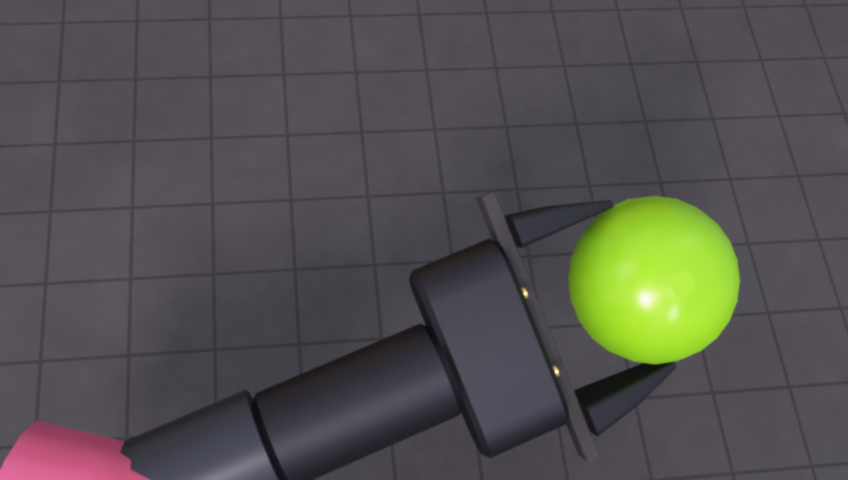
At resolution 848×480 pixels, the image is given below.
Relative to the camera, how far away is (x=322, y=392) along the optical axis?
0.386 metres

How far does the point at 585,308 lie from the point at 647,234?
0.039 metres

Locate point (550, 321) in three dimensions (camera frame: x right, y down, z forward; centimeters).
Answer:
(7.0, 4.5, 55.9)

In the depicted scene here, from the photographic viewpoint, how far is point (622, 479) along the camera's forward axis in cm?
52.1

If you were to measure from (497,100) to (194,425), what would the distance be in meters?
0.317

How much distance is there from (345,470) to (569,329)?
146 millimetres

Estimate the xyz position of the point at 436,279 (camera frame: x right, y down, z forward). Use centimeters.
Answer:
(0.5, 1.6, 39.5)

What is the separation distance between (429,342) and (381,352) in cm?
1.9

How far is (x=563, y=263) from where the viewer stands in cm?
57.6

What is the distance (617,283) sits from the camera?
38.8 cm

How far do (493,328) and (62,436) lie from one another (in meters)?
0.171

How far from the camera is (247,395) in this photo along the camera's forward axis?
15.58 inches

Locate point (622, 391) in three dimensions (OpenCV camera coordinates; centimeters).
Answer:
(8.0, 6.1, 40.5)

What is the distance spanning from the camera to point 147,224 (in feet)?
1.845

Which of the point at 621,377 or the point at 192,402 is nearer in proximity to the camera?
the point at 621,377

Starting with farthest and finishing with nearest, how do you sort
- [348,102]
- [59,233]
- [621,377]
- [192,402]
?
[348,102]
[59,233]
[192,402]
[621,377]

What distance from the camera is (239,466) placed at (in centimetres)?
37.5

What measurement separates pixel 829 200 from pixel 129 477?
44.6 cm

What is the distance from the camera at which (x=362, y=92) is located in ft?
2.026

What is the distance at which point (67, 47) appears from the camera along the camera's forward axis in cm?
61.2

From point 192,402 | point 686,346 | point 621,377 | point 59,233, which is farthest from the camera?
point 59,233
